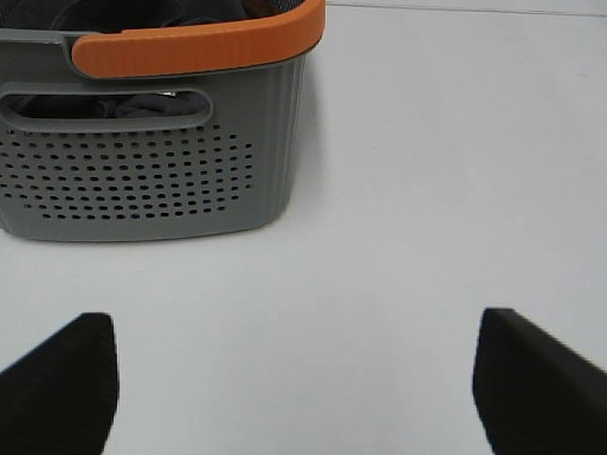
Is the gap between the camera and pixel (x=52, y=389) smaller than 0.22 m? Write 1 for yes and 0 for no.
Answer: 1
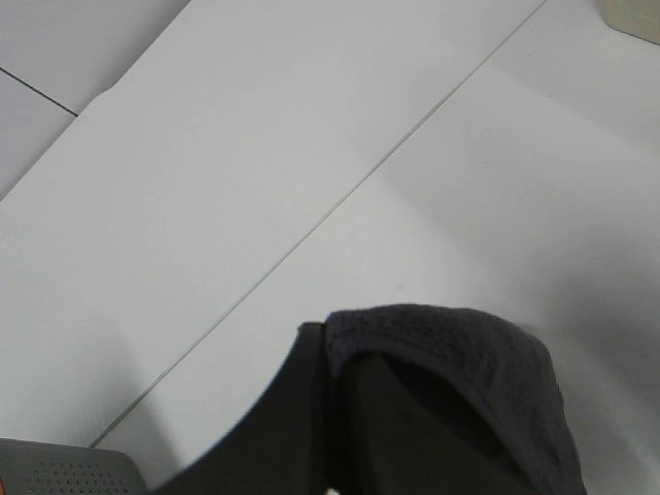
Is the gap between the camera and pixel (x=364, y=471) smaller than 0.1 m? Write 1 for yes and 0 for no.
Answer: 1
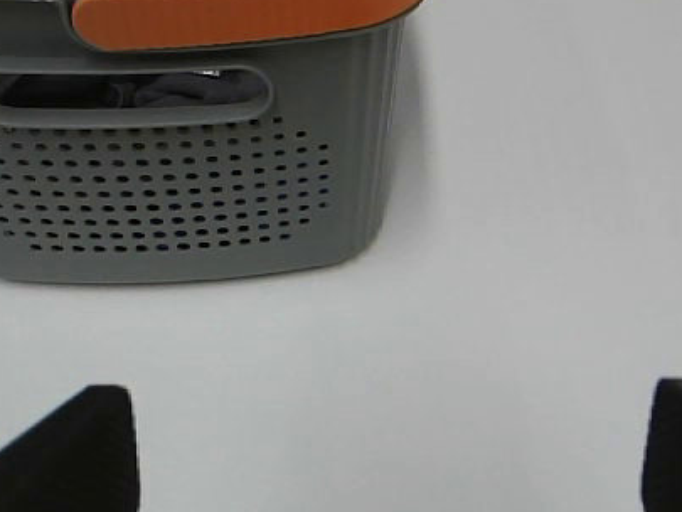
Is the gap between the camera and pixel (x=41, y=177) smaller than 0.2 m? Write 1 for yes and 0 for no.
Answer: 0
